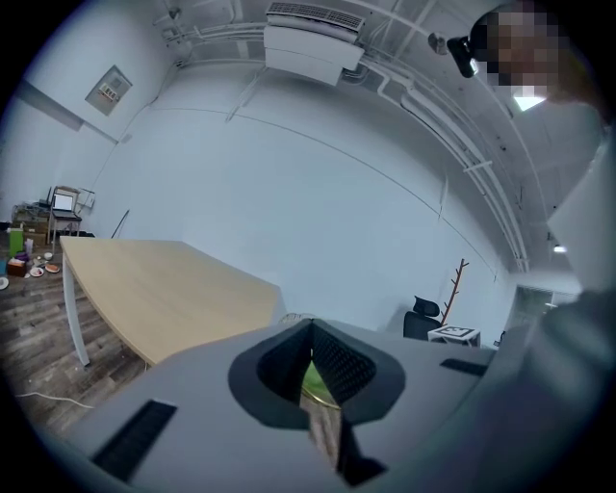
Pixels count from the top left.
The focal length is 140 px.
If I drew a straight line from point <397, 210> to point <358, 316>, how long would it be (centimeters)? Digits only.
110.8
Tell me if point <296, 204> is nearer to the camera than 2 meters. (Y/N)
Y.
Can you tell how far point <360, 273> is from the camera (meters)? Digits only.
1.258
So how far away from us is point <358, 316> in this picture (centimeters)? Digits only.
126.0
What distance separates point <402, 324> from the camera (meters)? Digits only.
1.324
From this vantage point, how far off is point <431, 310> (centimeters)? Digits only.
108.2
